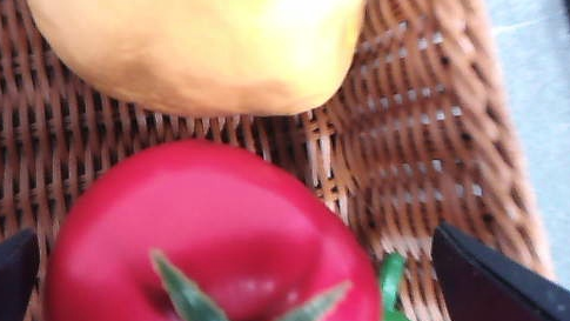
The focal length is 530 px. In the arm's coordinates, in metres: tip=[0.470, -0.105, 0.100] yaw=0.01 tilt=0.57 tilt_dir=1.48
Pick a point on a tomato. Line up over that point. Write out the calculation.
Tomato: at (212, 272)
Going straight down, the gripper lands at: (242, 241)
Gap right in the picture ~ -0.007 m
Gap up in the picture ~ -0.006 m
Picture right, in the arm's axes = (cos(yaw), sin(yaw)) = (cos(0.01), sin(0.01)) = (1.000, 0.010)
Picture up, in the arm's axes = (-sin(yaw), cos(yaw)) = (-0.010, 1.000)
Move = gap right * picture right + gap up * picture up = -0.007 * (1.000, 0.010) + (-0.006) * (-0.010, 1.000) = (-0.007, -0.006) m
Goal = tip + move = (0.470, -0.105) + (-0.007, -0.006) = (0.463, -0.111) m
Length of the move = sqrt((-0.007)**2 + (-0.006)**2) = 0.009 m
Already lined up (within 0.02 m)? 0.009 < 0.02, so yes
